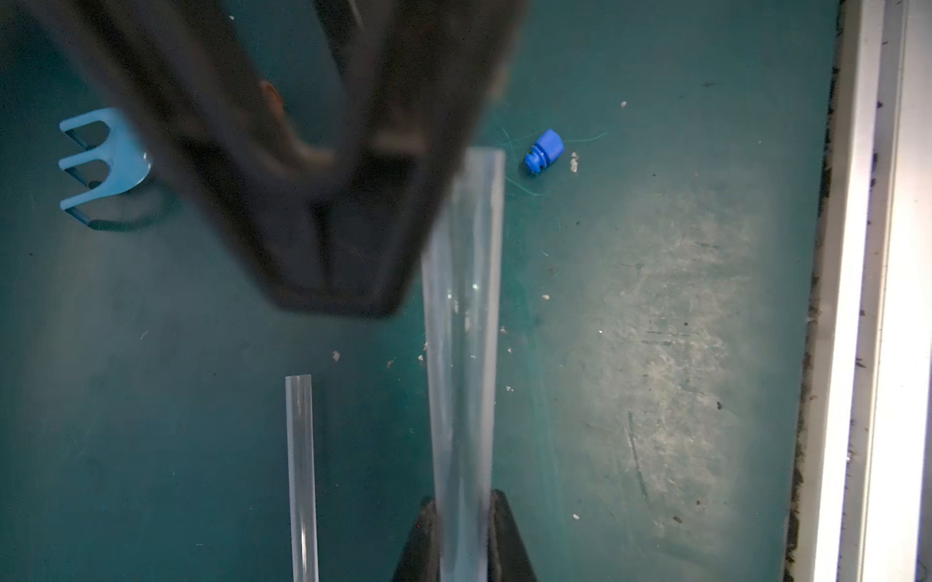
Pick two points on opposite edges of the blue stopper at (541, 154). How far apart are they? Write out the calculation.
Physical size ≈ 2.5 cm
Edges: (527, 168), (559, 137)
Size in pixels = √((559 - 527)² + (168 - 137)²) = 45 px
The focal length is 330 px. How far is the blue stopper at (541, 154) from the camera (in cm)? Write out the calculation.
Distance from the camera = focal length × physical size / size in pixels = 330 × 2.5 / 45 = 18.3 cm
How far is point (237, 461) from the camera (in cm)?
22.2
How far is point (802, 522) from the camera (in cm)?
16.1
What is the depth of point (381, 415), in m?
0.205
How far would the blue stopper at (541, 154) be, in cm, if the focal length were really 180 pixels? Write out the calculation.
Distance from the camera = focal length × physical size / size in pixels = 180 × 2.5 / 45 = 10.0 cm
